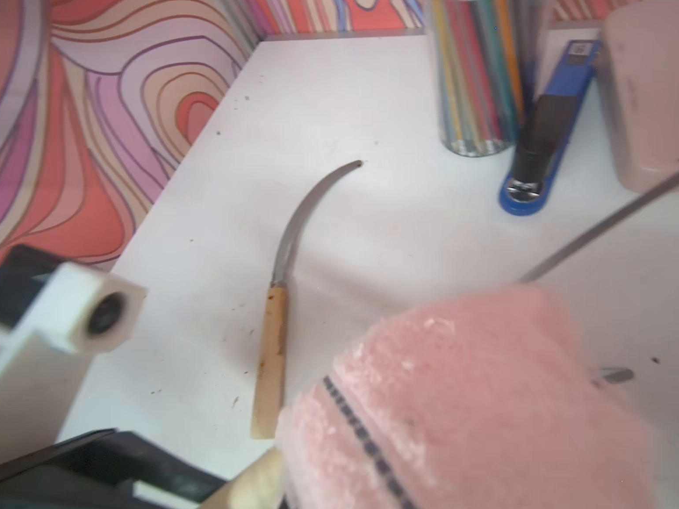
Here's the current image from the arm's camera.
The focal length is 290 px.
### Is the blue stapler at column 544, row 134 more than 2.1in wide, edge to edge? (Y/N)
N

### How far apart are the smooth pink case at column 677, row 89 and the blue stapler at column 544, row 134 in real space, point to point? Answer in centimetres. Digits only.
10.2

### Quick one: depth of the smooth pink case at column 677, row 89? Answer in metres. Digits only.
0.217

